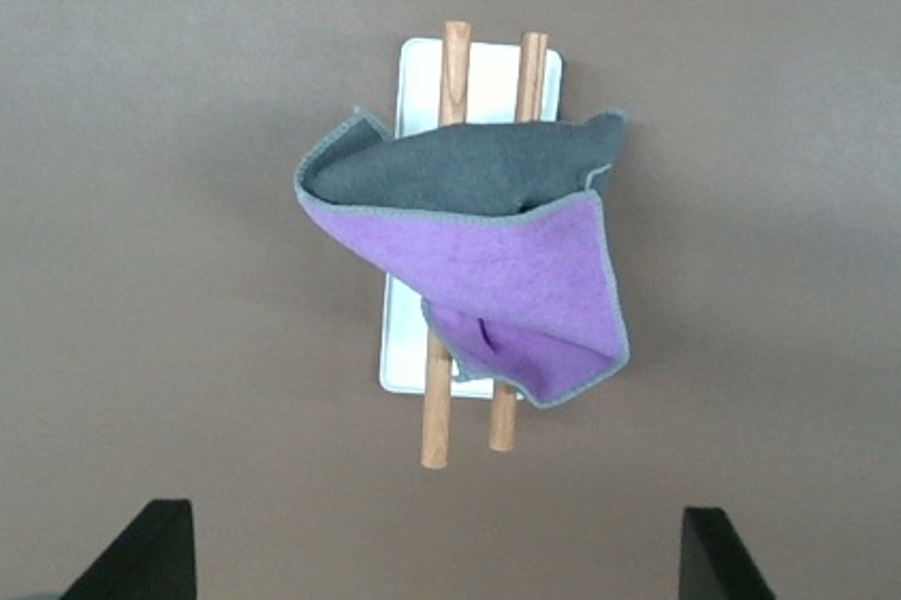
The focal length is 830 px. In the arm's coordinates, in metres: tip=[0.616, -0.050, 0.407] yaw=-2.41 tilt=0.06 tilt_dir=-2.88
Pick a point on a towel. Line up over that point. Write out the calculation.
Towel: at (485, 235)
Spot straight below the gripper: (445, 303)
Offset right in the picture ≈ 0.021 m
Offset up in the picture ≈ 0.037 m
Picture right, in the arm's axes = (cos(yaw), sin(yaw)) = (cos(-2.41), sin(-2.41)) = (-0.744, -0.668)
Picture up, in the arm's axes = (-sin(yaw), cos(yaw)) = (0.668, -0.744)
Move = offset right × picture right + offset up × picture up = 0.021 × (-0.744, -0.668) + 0.037 × (0.668, -0.744) = (0.009, -0.042) m
Target = tip + move = (0.616, -0.050) + (0.009, -0.042) = (0.625, -0.092) m
Length of the move = √(0.009² + (-0.042)²) = 0.043 m
Lined up before moving (within 0.02 m)? 0.043 ≥ 0.02, so no
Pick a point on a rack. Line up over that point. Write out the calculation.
Rack: at (423, 84)
Spot straight below the gripper: (445, 303)
Offset right in the picture ≈ -0.012 m
Offset up in the picture ≈ 0.123 m
Picture right, in the arm's axes = (cos(yaw), sin(yaw)) = (cos(-2.41), sin(-2.41)) = (-0.744, -0.668)
Picture up, in the arm's axes = (-sin(yaw), cos(yaw)) = (0.668, -0.744)
Move = offset right × picture right + offset up × picture up = -0.012 × (-0.744, -0.668) + 0.123 × (0.668, -0.744) = (0.091, -0.083) m
Target = tip + move = (0.616, -0.050) + (0.091, -0.083) = (0.707, -0.133) m
Length of the move = √(0.091² + (-0.083)²) = 0.123 m
Lined up before moving (within 0.02 m)? 0.123 ≥ 0.02, so no
